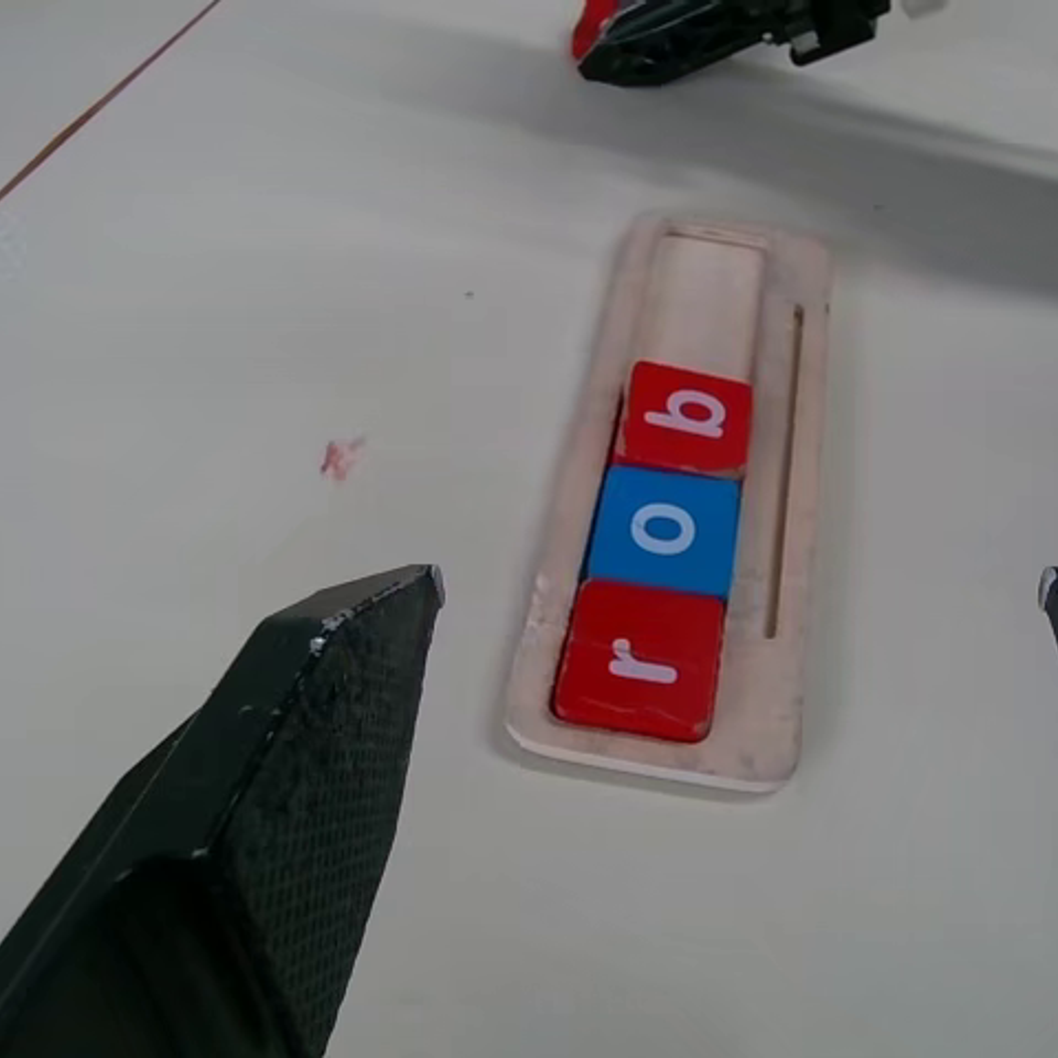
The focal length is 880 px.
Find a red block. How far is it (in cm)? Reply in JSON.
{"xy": [640, 671], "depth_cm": 17.6}
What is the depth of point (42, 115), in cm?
25.5
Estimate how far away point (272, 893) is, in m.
0.063
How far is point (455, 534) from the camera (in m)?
0.194
